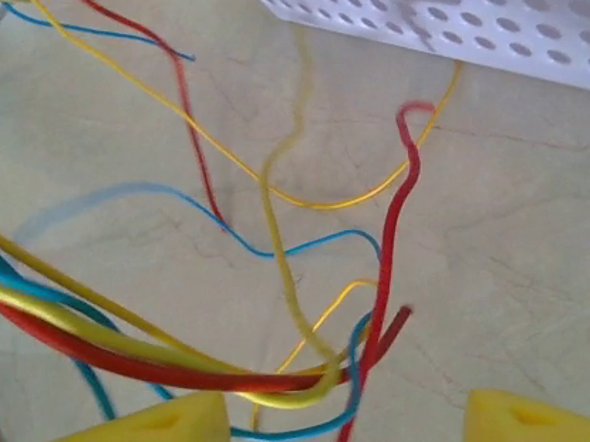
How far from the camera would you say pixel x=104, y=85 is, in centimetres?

40.9 centimetres.

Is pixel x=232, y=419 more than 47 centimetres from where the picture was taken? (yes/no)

No.

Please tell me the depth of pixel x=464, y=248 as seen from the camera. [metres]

0.204 metres.

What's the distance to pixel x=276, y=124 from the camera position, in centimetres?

28.9 centimetres.

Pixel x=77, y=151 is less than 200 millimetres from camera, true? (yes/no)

No.

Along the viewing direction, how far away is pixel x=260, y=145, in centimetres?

29.0 centimetres.

